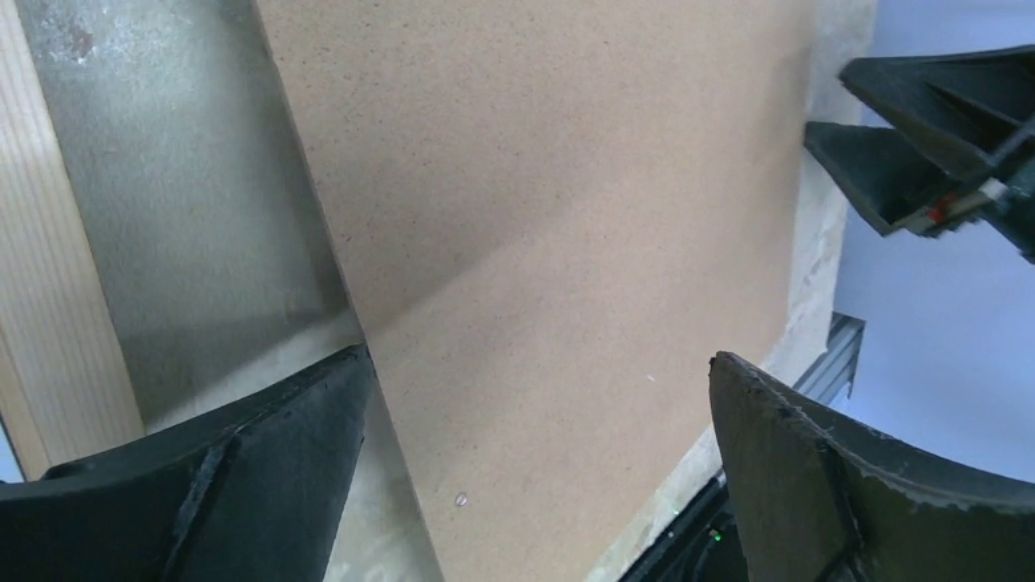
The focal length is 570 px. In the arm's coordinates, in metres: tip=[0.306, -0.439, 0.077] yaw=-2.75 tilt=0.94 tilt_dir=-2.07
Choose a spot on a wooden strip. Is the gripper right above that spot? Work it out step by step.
Wooden strip: pixel (68, 405)
Going straight down, the gripper lands at: (442, 316)
Error right in the image ≈ -0.088 m
Error up in the image ≈ 0.001 m
Image right, in the arm's axes = (cos(yaw), sin(yaw)) = (cos(-2.75), sin(-2.75)) = (-0.924, -0.382)
Image up, in the arm's axes = (-sin(yaw), cos(yaw)) = (0.382, -0.924)
Move = error right × image right + error up × image up = -0.088 × (-0.924, -0.382) + 0.001 × (0.382, -0.924) = (0.082, 0.033) m
Target = tip + move = (0.306, -0.439) + (0.082, 0.033) = (0.388, -0.406) m
Length of the move = √(0.082² + 0.033²) = 0.088 m
Lined up (within 0.02 m)? 0.088 ≥ 0.02, so no
